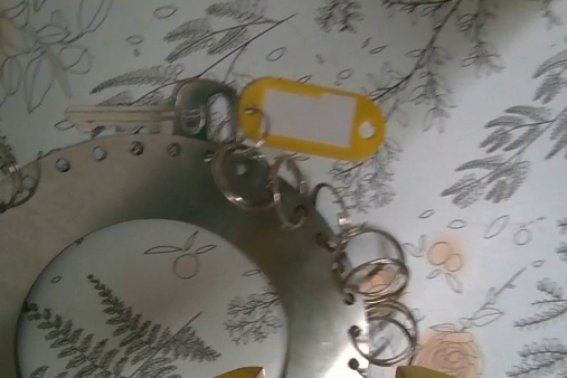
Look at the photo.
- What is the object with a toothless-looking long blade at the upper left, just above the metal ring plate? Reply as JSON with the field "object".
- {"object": "key"}
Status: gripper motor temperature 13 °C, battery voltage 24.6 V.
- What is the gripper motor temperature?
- The gripper motor temperature is 13 °C.
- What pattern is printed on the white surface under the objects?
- leaves and flowers
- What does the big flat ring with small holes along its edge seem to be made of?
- It seems to be made of shiny metal.
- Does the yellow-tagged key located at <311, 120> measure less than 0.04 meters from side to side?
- Yes
